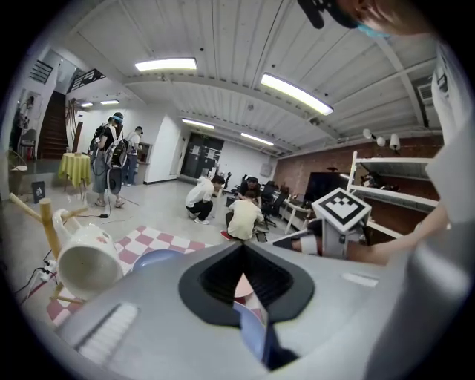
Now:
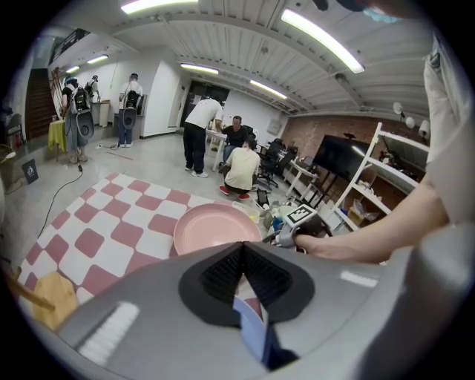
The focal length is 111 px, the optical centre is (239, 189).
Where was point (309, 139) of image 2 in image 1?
[299, 177]
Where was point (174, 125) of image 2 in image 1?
[175, 172]
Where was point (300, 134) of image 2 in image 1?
[290, 174]
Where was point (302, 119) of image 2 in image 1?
[289, 159]
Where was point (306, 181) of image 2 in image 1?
[302, 217]
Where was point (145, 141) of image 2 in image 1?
[149, 186]
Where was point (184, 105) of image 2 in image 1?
[184, 155]
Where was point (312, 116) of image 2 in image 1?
[298, 156]
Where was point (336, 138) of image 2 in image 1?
[321, 173]
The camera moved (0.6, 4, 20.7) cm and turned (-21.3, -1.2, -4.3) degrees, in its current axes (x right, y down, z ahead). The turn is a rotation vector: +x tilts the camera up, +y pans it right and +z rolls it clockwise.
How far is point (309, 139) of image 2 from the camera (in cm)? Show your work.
Same point in image 1: (299, 177)
Lens distortion: too large to triangulate
Estimated depth ≈ 306.0 cm
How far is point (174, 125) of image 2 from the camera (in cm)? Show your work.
Same point in image 1: (175, 172)
Lens distortion: too large to triangulate
Estimated depth ≈ 406.0 cm
